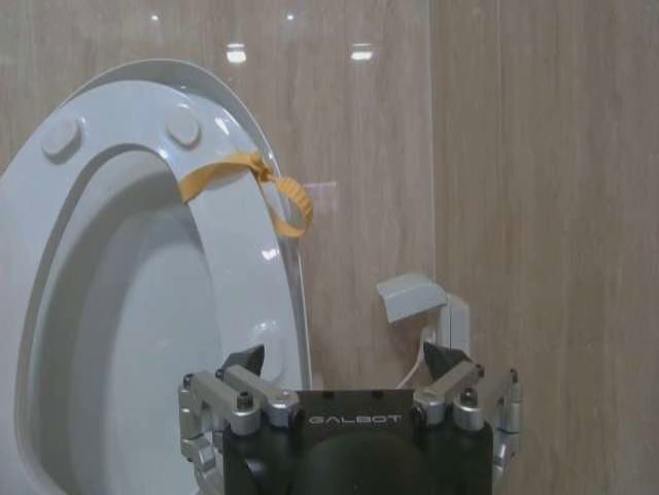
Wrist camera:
the depth at the surface at (467, 299)? Reply in plain English.
Close to 602mm.
Give the depth of the surface at (381, 355) relative to the camera. Reply in plain English.
That's 697mm.
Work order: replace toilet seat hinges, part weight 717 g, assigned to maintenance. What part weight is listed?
The listed part weight is 717 g.
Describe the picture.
A black and silver Galbot gripper is in front of a white toilet with its seat raised and a yellow-orange strap tied to the seat, against a glossy beige wall.
Give the depth of the toilet lid at (134, 113) relative to the camera. Reply in plain English.
Roughly 367mm.
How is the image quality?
The image is slightly soft, with bright light reflections on the glossy wall.
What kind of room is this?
A bathroom
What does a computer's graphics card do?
It processes and renders images for display on a screen.
